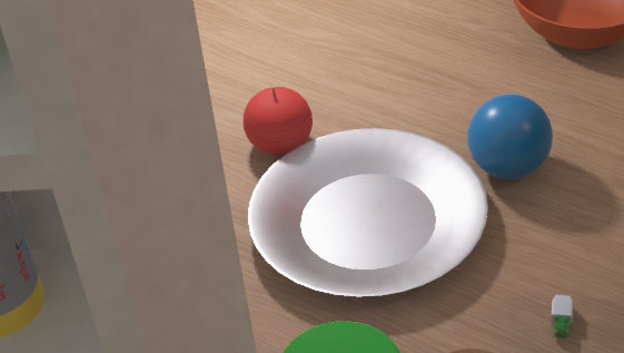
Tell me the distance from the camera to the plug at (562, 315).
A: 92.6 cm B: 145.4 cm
A
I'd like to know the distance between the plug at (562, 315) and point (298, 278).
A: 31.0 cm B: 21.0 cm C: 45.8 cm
B
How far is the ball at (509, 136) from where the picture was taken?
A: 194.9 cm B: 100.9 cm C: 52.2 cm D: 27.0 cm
B
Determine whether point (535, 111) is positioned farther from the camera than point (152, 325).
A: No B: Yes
B
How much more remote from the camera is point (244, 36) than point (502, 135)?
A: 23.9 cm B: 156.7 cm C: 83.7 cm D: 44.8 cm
A
